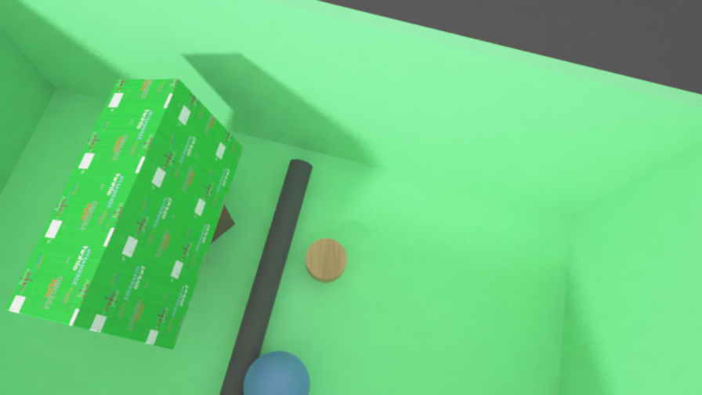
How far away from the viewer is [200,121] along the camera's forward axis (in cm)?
36.2

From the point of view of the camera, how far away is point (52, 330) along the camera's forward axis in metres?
0.44

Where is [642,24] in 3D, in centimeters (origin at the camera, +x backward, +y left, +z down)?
(-154.8, -95.4, -56.5)

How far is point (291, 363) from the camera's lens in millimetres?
397

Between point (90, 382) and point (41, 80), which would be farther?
point (41, 80)

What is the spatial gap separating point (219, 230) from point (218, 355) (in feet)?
0.38

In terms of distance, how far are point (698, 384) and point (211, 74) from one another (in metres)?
0.42

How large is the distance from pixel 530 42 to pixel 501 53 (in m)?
1.32

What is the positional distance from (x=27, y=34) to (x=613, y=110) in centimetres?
49.1

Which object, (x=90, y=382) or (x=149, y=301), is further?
(x=90, y=382)

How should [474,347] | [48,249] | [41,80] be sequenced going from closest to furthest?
[48,249] → [474,347] → [41,80]

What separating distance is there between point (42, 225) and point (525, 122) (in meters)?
0.46

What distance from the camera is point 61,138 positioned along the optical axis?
500mm

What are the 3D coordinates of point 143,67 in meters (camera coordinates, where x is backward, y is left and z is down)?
(-0.432, 0.189, -0.119)

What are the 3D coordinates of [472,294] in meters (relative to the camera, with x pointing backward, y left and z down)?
(-0.479, -0.122, 0.098)

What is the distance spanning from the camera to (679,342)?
317 millimetres

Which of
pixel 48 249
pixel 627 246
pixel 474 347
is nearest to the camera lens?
pixel 48 249

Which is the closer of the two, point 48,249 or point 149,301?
point 48,249

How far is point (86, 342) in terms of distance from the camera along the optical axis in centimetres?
43.6

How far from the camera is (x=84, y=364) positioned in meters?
0.43

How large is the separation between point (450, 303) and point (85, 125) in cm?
42.7

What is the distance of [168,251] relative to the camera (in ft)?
1.12

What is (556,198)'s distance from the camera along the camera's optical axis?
0.49 m
